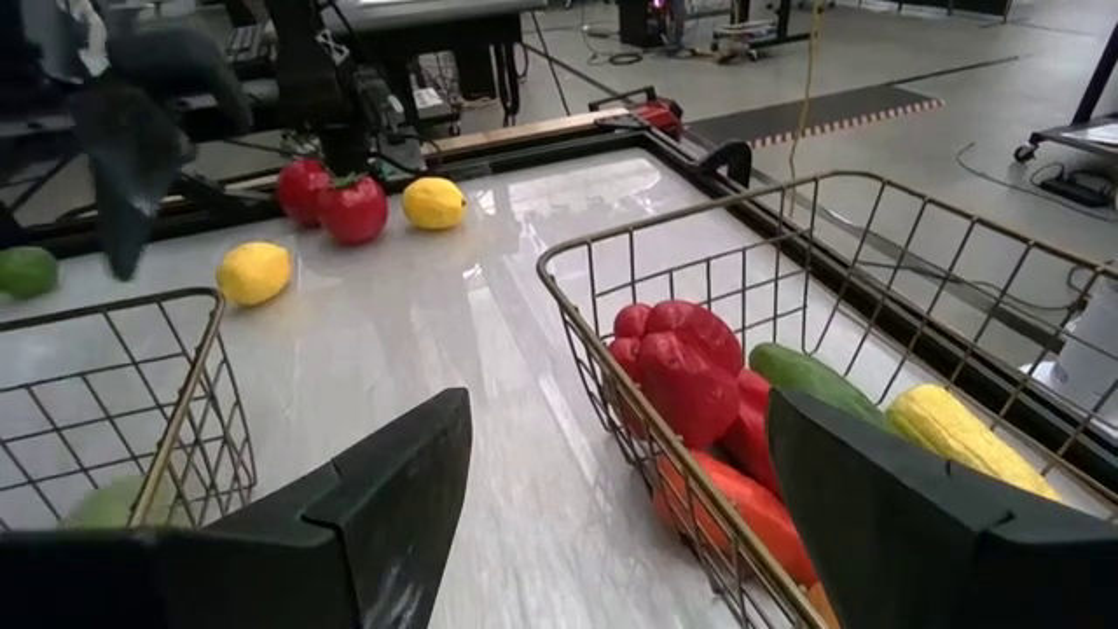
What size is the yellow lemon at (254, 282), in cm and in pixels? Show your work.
Actual span: about 5.3 cm
Endpoints: (254, 243), (254, 304)
Span in pixels = 304 - 243 = 61 px
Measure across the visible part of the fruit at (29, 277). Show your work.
Actual span: about 4.9 cm
Endpoints: (29, 247), (29, 297)
Span in pixels = 297 - 247 = 50 px
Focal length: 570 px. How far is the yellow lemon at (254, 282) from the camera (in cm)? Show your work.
Distance from the camera = focal length * actual span / span in pixels = 570 * 5.3 / 61 = 49.5 cm
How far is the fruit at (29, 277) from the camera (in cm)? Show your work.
Distance from the camera = focal length * actual span / span in pixels = 570 * 4.9 / 50 = 55.9 cm
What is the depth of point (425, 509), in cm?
8.1
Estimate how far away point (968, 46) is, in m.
4.09
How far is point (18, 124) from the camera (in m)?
0.25
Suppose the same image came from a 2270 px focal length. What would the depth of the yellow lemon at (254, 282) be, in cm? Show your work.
Distance from the camera = focal length * actual span / span in pixels = 2270 * 5.3 / 61 = 197.2 cm
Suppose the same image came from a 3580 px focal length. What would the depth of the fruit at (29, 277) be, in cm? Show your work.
Distance from the camera = focal length * actual span / span in pixels = 3580 * 4.9 / 50 = 350.8 cm
